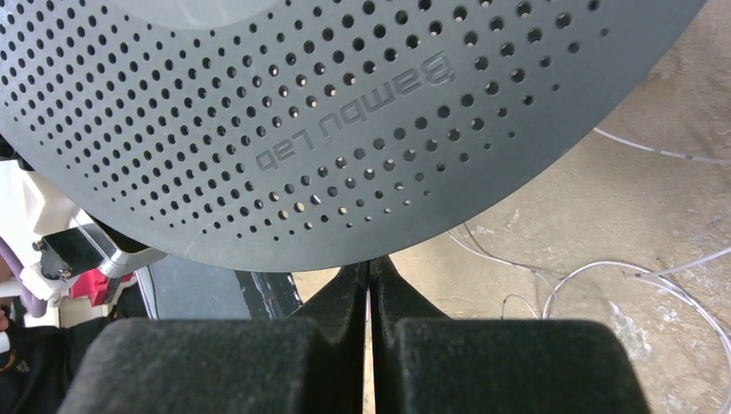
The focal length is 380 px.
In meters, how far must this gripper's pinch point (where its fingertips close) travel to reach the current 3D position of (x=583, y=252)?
0.14

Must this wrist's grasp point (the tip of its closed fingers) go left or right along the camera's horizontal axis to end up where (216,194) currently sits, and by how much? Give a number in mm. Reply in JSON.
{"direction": "left", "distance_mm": 35}

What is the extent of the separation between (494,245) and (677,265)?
3.75 inches

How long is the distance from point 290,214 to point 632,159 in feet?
0.61

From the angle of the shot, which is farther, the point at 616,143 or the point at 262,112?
the point at 616,143

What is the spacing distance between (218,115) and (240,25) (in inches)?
0.74

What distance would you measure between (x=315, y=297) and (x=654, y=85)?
0.19 meters

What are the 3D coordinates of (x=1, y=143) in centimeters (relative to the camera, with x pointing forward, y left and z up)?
(15.5, 15.6, 2.9)

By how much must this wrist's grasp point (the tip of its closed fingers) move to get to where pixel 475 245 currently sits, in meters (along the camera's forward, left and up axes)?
(0.107, -0.072, -0.007)

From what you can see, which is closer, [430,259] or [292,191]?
[292,191]

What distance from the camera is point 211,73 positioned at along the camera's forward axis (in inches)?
3.08

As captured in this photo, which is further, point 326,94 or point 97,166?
point 97,166

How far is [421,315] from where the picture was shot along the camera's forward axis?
0.263 feet

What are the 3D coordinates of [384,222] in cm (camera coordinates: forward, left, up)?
(7.8, -0.2, -0.2)

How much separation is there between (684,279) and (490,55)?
0.610ft

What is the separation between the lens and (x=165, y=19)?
7.8 centimetres

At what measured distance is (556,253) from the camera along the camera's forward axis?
22.0cm

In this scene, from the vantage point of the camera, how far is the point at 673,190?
17.9 cm

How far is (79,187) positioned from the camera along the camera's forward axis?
0.330 ft

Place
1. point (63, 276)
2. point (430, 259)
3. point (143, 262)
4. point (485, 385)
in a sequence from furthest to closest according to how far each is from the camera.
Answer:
point (430, 259), point (143, 262), point (63, 276), point (485, 385)

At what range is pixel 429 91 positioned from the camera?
0.07 metres

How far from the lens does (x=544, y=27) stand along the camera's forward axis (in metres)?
0.06

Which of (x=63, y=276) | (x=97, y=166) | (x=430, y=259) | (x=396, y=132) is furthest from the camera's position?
(x=430, y=259)

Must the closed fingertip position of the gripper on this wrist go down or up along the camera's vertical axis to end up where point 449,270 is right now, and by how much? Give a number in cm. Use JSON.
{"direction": "down", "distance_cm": 2.7}

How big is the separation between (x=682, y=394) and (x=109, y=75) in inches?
10.65

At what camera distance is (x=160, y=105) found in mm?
84

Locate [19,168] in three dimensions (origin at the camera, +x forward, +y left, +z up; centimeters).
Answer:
(17.1, 16.4, 2.1)
